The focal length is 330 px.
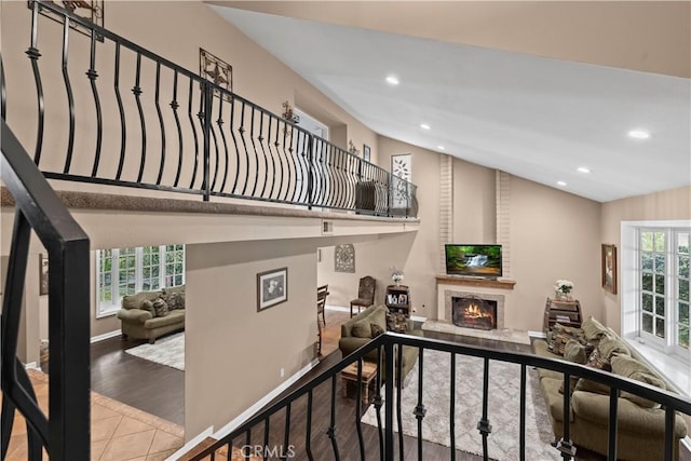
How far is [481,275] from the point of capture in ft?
25.6

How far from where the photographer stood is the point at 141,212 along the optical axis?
1717 mm

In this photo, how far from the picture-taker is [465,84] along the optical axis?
2.82m

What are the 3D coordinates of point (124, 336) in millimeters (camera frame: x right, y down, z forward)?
(-4575, 2192, 6750)

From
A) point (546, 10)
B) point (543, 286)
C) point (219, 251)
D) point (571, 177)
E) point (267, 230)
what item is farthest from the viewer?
point (543, 286)

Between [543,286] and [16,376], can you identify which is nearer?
[16,376]

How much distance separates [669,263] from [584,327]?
5.39ft

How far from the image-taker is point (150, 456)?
2922 millimetres

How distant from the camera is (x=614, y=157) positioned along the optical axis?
3381 millimetres

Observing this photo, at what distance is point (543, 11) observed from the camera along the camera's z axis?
1899 mm

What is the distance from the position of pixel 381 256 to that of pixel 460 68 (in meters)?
6.70

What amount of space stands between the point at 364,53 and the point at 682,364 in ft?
18.5

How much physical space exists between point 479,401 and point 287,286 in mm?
3233

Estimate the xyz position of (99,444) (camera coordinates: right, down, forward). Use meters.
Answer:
(-2.12, 1.85, 2.81)

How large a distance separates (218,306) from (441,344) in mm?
3121

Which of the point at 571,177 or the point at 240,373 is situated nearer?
the point at 240,373

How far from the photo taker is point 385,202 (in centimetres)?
662

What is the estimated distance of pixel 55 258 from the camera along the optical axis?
1.41 feet

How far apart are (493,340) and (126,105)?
762 cm

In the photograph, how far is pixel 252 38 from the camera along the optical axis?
169 inches

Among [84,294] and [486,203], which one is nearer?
[84,294]

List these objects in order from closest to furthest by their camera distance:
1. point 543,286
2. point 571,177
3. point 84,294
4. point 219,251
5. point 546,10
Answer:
point 84,294 → point 546,10 → point 219,251 → point 571,177 → point 543,286

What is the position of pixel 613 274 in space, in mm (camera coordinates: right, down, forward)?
(4996, 824, 6066)
